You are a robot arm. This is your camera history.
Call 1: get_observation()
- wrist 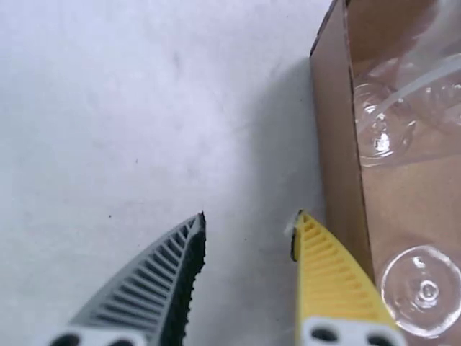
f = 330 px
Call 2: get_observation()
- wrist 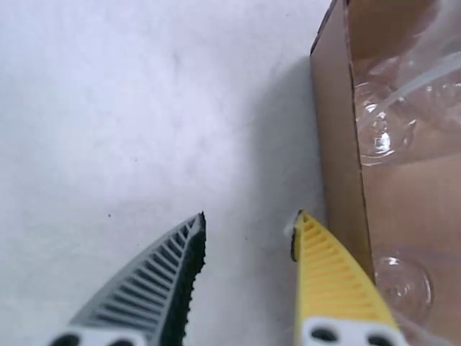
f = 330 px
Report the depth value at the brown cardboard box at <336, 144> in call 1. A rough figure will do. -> Estimated at 13 centimeters.
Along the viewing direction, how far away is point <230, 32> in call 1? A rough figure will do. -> It's 16 centimeters away.
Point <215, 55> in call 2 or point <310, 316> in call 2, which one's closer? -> Point <310, 316> in call 2 is nearer the lens.
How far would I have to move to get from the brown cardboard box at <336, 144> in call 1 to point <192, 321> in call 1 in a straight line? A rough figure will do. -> Somewhere around 10 centimeters.
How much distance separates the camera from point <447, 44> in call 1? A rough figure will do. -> Its depth is about 15 centimeters.
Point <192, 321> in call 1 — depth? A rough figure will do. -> The depth is 16 centimeters.
